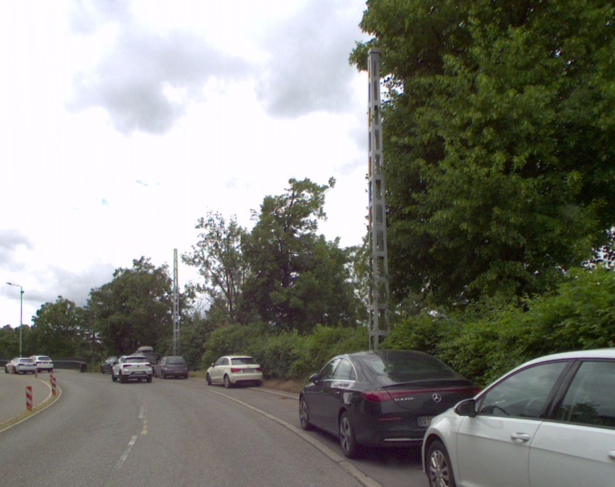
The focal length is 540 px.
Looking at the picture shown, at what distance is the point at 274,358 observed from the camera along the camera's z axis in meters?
23.0

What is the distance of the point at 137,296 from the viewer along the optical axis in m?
42.8

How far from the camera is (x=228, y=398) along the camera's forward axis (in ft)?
58.3

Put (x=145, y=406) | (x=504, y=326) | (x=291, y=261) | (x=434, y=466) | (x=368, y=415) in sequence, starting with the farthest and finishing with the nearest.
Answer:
1. (x=291, y=261)
2. (x=145, y=406)
3. (x=504, y=326)
4. (x=368, y=415)
5. (x=434, y=466)

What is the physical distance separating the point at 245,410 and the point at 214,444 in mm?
5266

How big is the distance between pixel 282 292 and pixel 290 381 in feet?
26.6

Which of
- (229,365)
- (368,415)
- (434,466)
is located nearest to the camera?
(434,466)

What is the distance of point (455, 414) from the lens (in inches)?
178

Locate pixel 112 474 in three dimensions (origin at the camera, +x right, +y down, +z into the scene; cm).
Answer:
(-252, 289, 634)

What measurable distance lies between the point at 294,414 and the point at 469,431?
28.0 ft

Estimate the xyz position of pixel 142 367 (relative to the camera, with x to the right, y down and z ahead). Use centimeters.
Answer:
(-916, 663, 2831)

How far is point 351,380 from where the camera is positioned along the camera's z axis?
24.5ft

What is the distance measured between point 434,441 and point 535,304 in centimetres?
317

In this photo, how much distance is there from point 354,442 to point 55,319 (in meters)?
65.4

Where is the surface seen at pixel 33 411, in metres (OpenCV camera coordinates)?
(-7.54, 4.44, 13.52)

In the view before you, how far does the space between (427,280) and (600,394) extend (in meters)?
13.8

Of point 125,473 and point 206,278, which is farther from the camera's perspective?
point 206,278

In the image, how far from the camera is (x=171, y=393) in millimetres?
20878

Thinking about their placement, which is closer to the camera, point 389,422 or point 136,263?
point 389,422

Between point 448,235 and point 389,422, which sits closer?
point 389,422

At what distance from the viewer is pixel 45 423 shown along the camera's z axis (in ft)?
37.4

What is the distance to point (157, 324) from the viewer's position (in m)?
43.0

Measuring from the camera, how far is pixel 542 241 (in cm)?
1207
